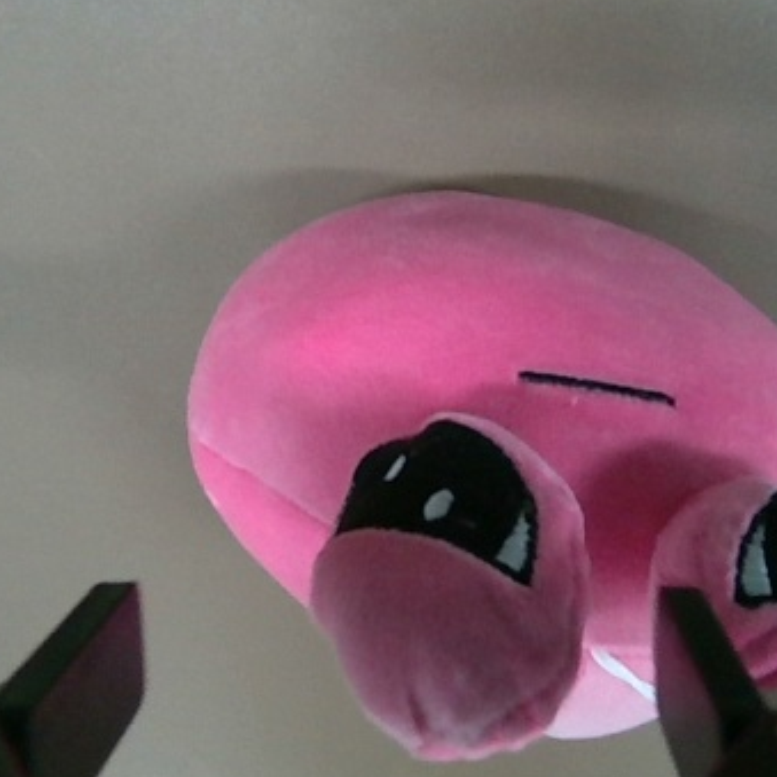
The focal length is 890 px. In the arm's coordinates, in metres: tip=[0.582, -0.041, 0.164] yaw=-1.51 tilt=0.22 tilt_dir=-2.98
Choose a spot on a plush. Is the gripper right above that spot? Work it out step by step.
Plush: pixel (484, 420)
Spot straight below the gripper: (398, 639)
Error right in the image ≈ 0.018 m
Error up in the image ≈ 0.033 m
Image right, in the arm's axes = (cos(yaw), sin(yaw)) = (cos(-1.51), sin(-1.51)) = (0.061, -0.998)
Image up, in the arm's axes = (-sin(yaw), cos(yaw)) = (0.998, 0.061)
Move = error right * image right + error up * image up = 0.018 * (0.061, -0.998) + 0.033 * (0.998, 0.061) = (0.034, -0.016) m
New position = tip + move = (0.582, -0.041) + (0.034, -0.016) = (0.616, -0.057) m
Length of the move = sqrt(0.034^2 + (-0.016)^2) = 0.038 m
Lined up (within 0.02 m)? 0.038 >= 0.02, so no
